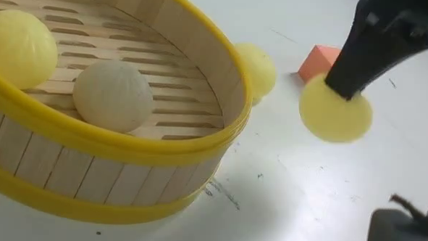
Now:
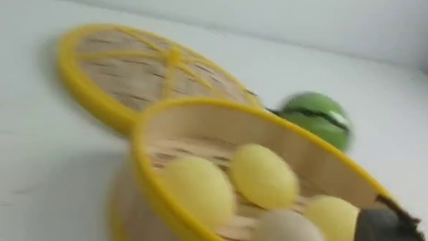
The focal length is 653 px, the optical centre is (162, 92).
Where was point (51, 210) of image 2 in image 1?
out of view
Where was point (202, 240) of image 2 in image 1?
[11, 102]
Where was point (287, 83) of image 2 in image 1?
out of view
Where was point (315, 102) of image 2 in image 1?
out of view
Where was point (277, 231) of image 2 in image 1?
[100, 85]
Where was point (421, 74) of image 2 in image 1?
out of view
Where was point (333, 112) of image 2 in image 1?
out of view
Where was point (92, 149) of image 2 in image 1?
out of view
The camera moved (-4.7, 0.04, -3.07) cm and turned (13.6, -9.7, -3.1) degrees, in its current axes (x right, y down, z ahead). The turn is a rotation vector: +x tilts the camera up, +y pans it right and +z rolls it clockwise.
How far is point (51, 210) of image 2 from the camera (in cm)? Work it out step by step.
Same point in image 1: out of view, so can't triangulate
Depth by eye ~ 44.7 cm
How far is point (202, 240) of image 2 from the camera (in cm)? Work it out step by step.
Same point in image 1: (11, 102)
Lens distortion: small
With the camera's turn undone = (11, 102) rotated by (-13.6, 9.7, 3.1) degrees = (117, 253)
Parallax in x = 117 - 202 = -85 px
Pixels from centre = 117 - 162 = -45 px
Depth = (focal length * move right - pixels from centre * move ahead) / parallax = (653 * (-4.7) - (-45) * (-3.07)) / (-85) = (-3069.1 - 138.15) / (-85) = -3207.25 / (-85) = 37.7 cm
